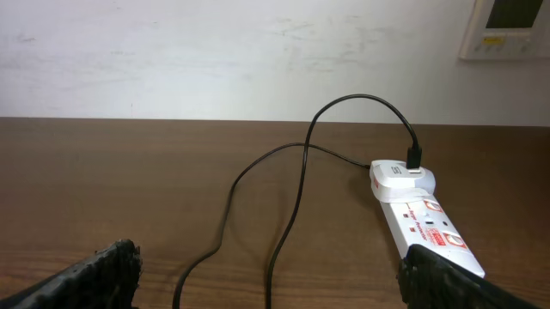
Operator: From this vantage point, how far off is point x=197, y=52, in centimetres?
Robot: 56.0
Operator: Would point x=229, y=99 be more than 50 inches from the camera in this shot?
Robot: no
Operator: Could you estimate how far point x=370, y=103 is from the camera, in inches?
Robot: 23.5
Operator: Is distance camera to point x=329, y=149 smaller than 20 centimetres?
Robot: no
